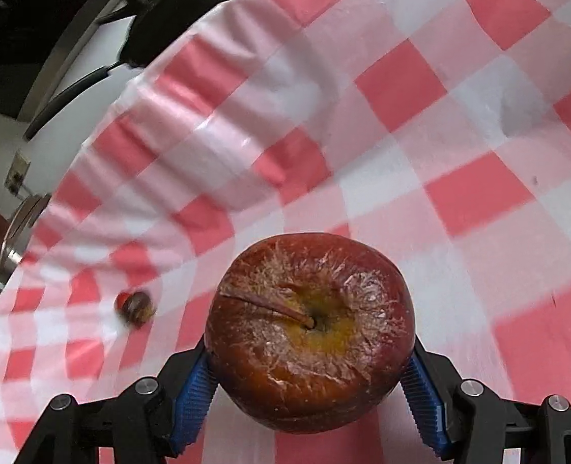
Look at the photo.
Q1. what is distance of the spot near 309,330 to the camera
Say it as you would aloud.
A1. three inches

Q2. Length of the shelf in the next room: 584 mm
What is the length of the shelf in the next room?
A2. The shelf in the next room is 584 mm long.

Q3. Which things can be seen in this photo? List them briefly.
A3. Apple-like fruit, black gripper fingers, patterned cloth, small dark red object

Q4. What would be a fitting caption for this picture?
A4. A gripper closes around a shiny reddish-brown fruit above a red-and-white cloth.

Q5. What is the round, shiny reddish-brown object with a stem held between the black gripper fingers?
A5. It looks like an apple.

